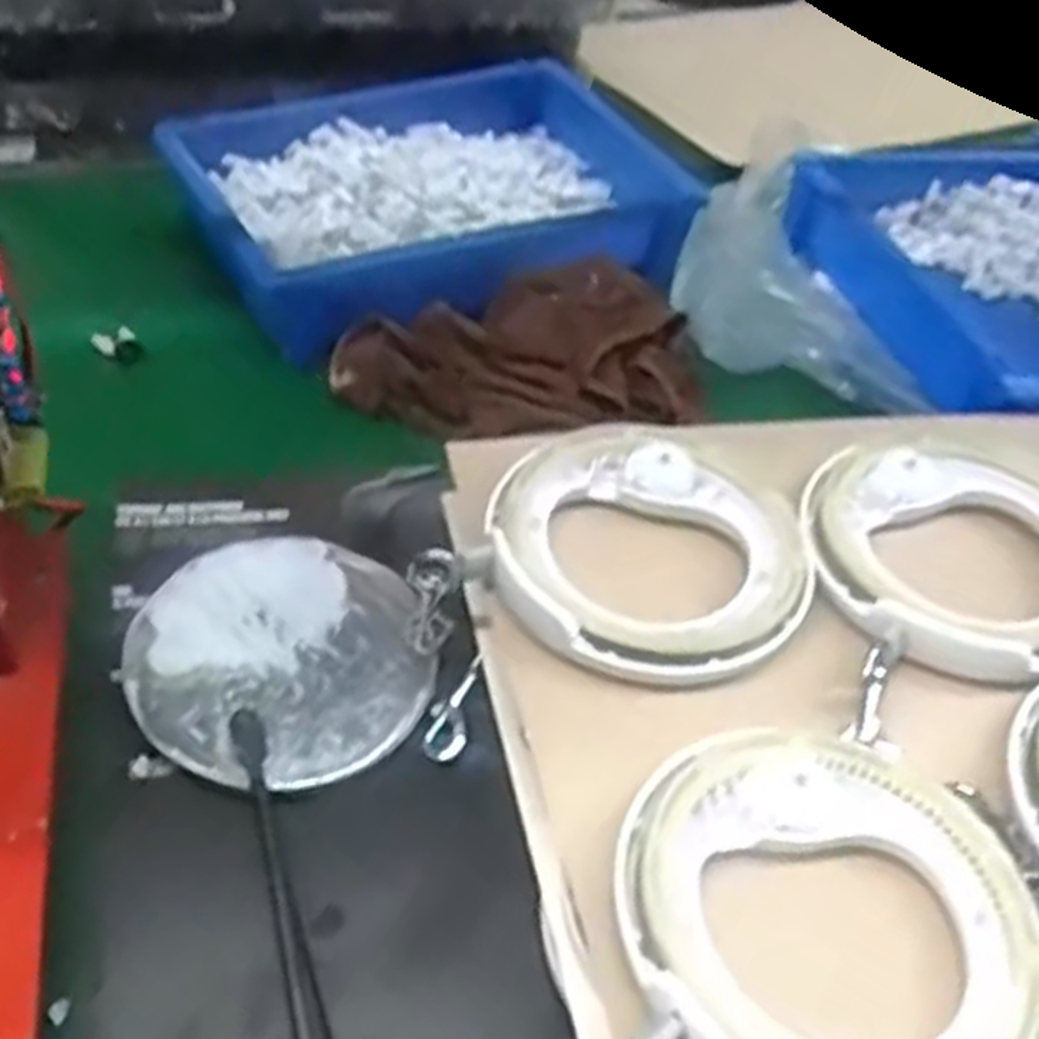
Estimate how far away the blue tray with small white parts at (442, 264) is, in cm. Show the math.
Edges: (213, 250), (689, 171)
Physical size ≈ 32.1 cm
Size in pixels = √((689 - 213)² + (250 - 171)²) = 483 px
Focal length ≈ 1140 px
Depth = focal length × physical size / size in pixels = 1140 × 32.1 / 483 = 75.8 cm
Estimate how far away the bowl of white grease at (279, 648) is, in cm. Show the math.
Edges: (119, 666), (437, 666)
Physical size ≈ 13.8 cm
Size in pixels = 437 - 119 = 318 px
Depth = focal length × physical size / size in pixels = 1140 × 13.8 / 318 = 49.5 cm
